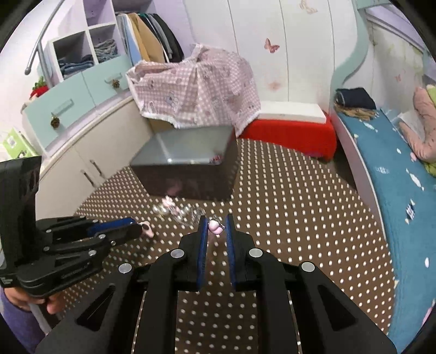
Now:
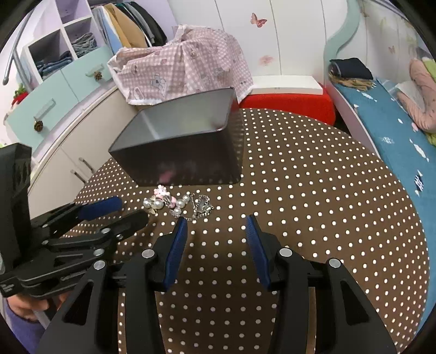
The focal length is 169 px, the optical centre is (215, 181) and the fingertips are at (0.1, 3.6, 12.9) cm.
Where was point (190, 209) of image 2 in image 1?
[189, 217]
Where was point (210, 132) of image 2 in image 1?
[210, 165]
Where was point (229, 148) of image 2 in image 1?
[222, 176]
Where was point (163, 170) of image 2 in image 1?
[171, 185]
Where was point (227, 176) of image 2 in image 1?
[220, 195]
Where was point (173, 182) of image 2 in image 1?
[178, 195]
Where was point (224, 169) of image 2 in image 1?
[218, 190]
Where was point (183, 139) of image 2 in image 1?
[190, 167]
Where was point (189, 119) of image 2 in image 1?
[196, 147]
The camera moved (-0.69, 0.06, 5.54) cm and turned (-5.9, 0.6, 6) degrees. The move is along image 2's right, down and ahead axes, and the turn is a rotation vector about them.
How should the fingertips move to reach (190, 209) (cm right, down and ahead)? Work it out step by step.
Same point in image 1: (189, 217)
Lens distortion: small
With the camera's turn undone = (189, 217) rotated by (5.9, -0.6, -6) degrees = (191, 202)
Parallax in y = 202 - 209 = -7 px, too small to triangulate
Depth ~ 17.3 cm
Right of the camera = (x - centre x) * depth / focal length = (190 - 215) * 17.3 / 169 = -2.6 cm
Down from the camera = (y - centre y) * depth / focal length = (209 - 181) * 17.3 / 169 = 2.9 cm
Offset = (right, down, depth) - fingertips = (-2.6, 2.9, 17.3) - (0.1, 3.6, 12.9) = (-2.7, -0.7, 4.4) cm
Between the fingers? no
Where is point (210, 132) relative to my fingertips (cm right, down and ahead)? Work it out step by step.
Same point in image 1: (210, 165)
Lens distortion: small
With the camera's turn undone = (210, 165) rotated by (5.9, -0.6, -6) degrees = (206, 148)
Parallax in y = 148 - 132 = 16 px
Pixels from centre = 148 - 181 = -33 px
Depth = (focal length * move down - pixels from centre * move ahead) / parallax = (169 * 0.06 - (-33) * 5.54) / 16 = (10.14 - (-182.82)) / 16 = 192.96 / 16 = 12.1 cm
Right of the camera = (x - centre x) * depth / focal length = (210 - 215) * 12.1 / 169 = -0.4 cm
Down from the camera = (y - centre y) * depth / focal length = (132 - 181) * 12.1 / 169 = -3.5 cm
Offset = (right, down, depth) - fingertips = (-0.4, -3.5, 12.1) - (0.1, 3.6, 12.9) = (-0.5, -7.1, -0.8) cm
Between the fingers? no
